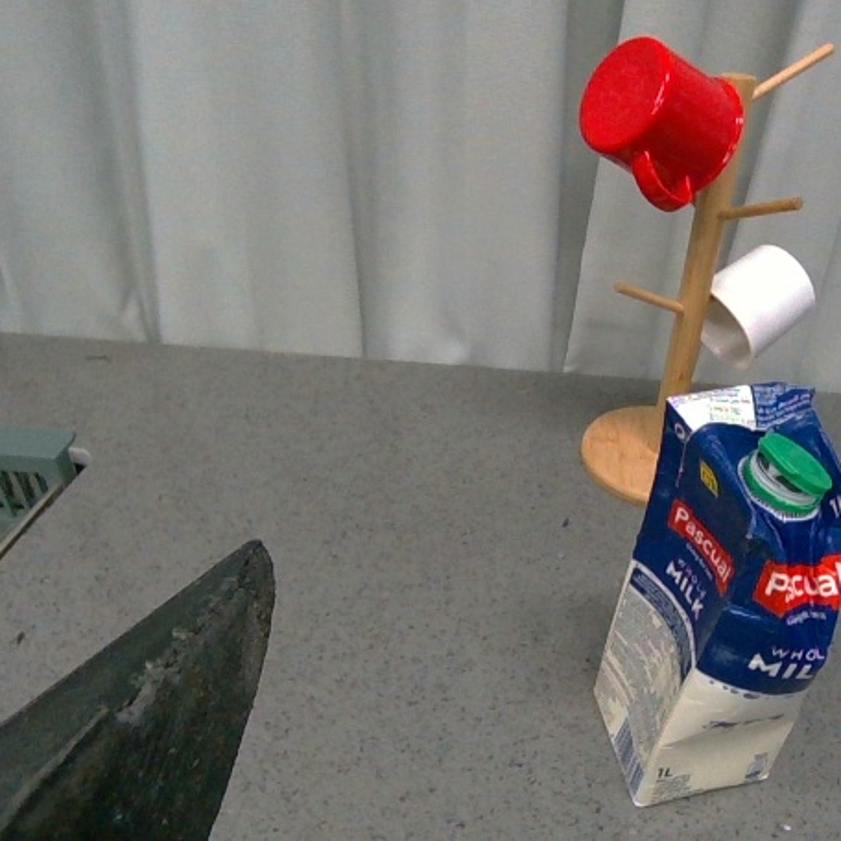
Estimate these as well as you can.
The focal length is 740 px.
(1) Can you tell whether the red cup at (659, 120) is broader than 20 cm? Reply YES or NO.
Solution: NO
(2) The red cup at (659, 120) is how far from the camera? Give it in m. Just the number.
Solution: 0.395
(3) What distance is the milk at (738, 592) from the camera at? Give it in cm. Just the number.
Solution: 27.3
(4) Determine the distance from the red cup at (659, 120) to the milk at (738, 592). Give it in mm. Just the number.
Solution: 259
